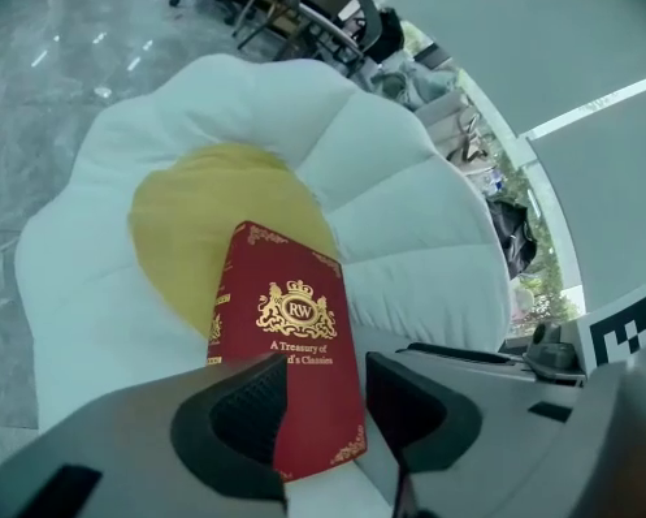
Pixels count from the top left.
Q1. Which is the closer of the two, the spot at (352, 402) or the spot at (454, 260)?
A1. The spot at (352, 402).

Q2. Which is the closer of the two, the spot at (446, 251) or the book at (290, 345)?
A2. The book at (290, 345).

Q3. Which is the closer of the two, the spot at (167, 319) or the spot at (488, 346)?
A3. The spot at (167, 319).

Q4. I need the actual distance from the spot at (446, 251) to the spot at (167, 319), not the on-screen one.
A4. 45.5 cm.

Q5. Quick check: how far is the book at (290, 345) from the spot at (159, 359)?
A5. 15.4 cm.

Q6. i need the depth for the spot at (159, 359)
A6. 16.9 cm.

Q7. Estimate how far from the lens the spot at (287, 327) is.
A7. 19.7 cm.

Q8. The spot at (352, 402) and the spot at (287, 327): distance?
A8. 11.6 cm.

